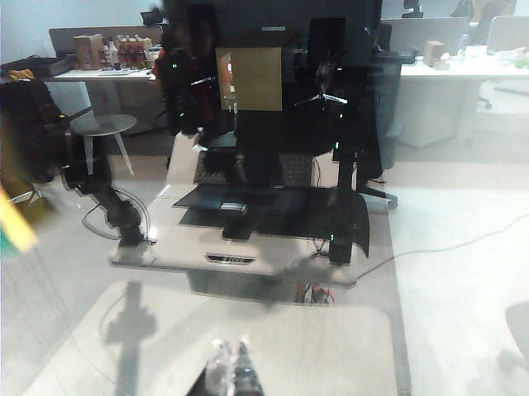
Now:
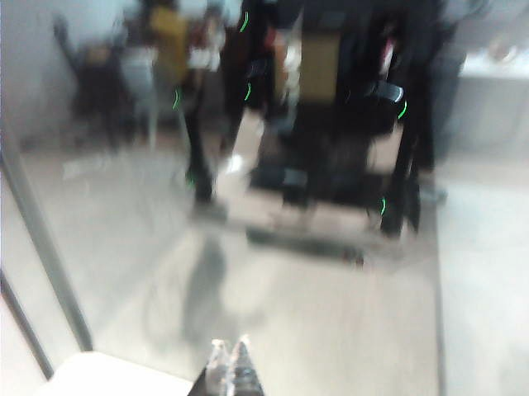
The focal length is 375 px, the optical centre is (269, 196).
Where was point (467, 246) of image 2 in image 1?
[421, 249]
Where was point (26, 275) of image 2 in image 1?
out of view
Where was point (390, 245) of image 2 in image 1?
[341, 270]
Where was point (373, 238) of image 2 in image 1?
[322, 267]
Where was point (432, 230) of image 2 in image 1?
[385, 235]
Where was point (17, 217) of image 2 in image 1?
out of view
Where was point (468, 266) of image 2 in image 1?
[424, 271]
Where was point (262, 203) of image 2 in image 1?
[200, 236]
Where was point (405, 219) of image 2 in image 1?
[354, 243]
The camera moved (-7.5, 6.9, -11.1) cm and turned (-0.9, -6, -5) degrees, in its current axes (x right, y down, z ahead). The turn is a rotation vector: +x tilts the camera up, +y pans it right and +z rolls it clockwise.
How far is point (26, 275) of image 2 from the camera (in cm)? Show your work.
Same point in image 1: out of view, so can't triangulate
Depth by eye ~ 71.3 cm
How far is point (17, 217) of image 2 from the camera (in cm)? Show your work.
Same point in image 1: out of view, so can't triangulate
Depth by eye ~ 68.2 cm
